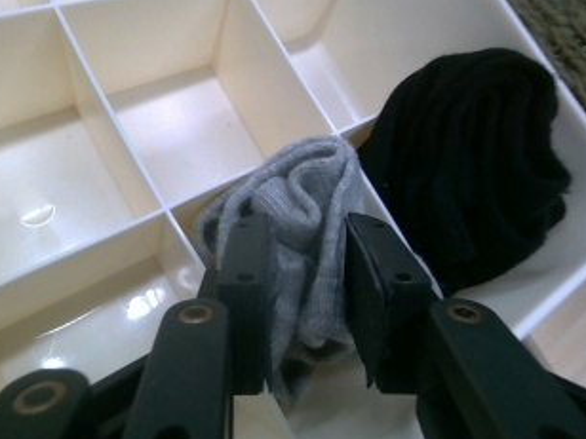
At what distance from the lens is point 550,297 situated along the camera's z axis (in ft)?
0.329

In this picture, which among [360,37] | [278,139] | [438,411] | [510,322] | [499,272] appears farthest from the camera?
[360,37]

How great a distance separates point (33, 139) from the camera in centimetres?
13.8

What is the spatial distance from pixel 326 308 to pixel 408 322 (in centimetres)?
1.7

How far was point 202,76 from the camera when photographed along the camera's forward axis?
169 millimetres

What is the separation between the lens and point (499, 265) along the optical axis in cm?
11.9

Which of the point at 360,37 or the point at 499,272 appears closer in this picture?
the point at 499,272

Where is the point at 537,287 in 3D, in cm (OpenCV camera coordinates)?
(6.3, 1.8, 10.9)

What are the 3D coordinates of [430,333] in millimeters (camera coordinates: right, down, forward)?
(22, 18, 68)

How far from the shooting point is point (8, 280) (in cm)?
8.4

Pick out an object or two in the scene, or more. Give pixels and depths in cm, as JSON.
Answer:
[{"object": "rolled grey sock", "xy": [303, 198], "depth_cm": 8.9}, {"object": "black sock", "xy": [465, 156], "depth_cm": 12.2}]

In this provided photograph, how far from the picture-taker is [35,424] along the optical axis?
0.046 metres

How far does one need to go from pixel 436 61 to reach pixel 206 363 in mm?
112

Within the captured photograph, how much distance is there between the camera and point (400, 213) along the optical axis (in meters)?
0.127

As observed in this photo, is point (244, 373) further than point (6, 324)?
No

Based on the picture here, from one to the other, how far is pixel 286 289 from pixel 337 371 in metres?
0.083

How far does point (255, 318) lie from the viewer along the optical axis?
0.070 meters
